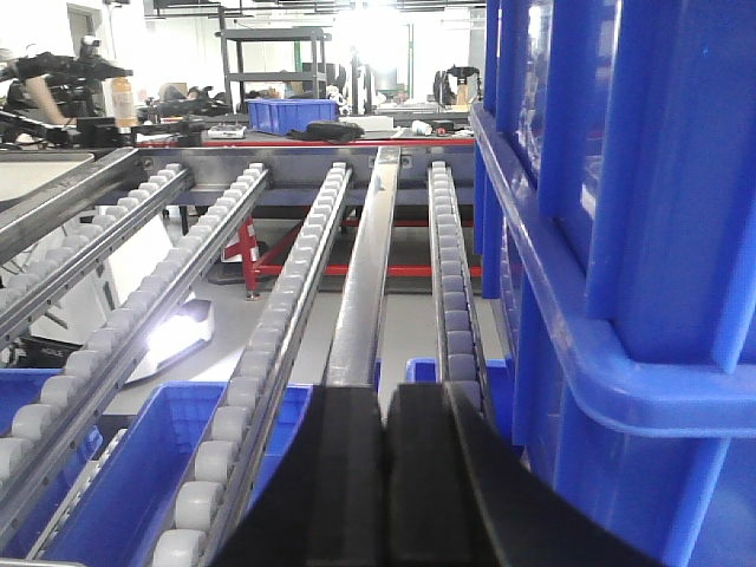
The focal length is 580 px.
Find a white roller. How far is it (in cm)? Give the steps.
Position in the image: (180, 548)
Edges: (155, 548), (202, 548)
Size in pixels = 202 - 155 = 47 px
Actual size ~ 2.7 cm
Distance = focal length * actual size / size in pixels = 580 * 2.7 / 47 = 33.3 cm
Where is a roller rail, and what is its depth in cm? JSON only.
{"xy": [75, 398], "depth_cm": 49.7}
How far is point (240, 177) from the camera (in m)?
1.025
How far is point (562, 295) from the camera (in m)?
0.243
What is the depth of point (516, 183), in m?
0.386
